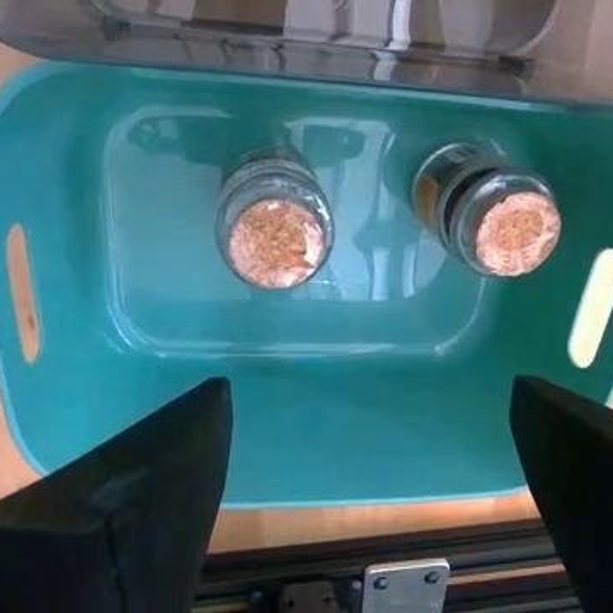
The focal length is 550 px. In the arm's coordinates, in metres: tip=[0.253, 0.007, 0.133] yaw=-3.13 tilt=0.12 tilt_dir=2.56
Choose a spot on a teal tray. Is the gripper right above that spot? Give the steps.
Teal tray: at (51, 428)
Spot straight below the gripper: (332, 268)
Gap right in the image ~ -0.096 m
Gap up in the image ~ -0.053 m
Image right, in the arm's axes = (cos(yaw), sin(yaw)) = (cos(-3.13), sin(-3.13)) = (-1.000, -0.012)
Image up, in the arm's axes = (-sin(yaw), cos(yaw)) = (0.012, -1.000)
Move = gap right * image right + gap up * image up = -0.096 * (-1.000, -0.012) + (-0.053) * (0.012, -1.000) = (0.095, 0.054) m
Goal = tip + move = (0.253, 0.007) + (0.095, 0.054) = (0.348, 0.061) m
Distance to move = sqrt(0.095**2 + 0.054**2) = 0.109 m
Lined up (within 0.02 m)? 0.109 >= 0.02, so no
